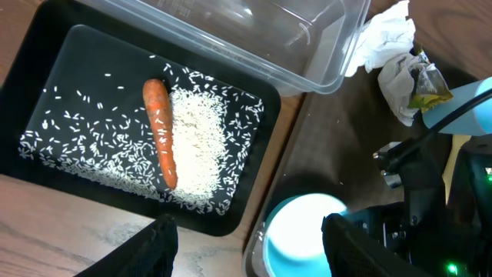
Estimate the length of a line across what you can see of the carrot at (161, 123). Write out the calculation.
Real span ≈ 12.0 cm
Endpoints: (151, 79), (176, 181)
Span in the image = sqrt((176 - 151)^2 + (181 - 79)^2) = 105 px
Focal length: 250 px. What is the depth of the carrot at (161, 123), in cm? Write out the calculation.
Depth = focal length * real span / span in the image = 250 * 12.0 / 105 = 28.6 cm
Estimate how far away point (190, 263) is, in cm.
31.3
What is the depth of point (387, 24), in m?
0.338
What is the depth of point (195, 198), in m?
0.311
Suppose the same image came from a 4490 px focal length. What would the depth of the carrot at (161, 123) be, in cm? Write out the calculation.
Depth = focal length * real span / span in the image = 4490 * 12.0 / 105 = 513.1 cm
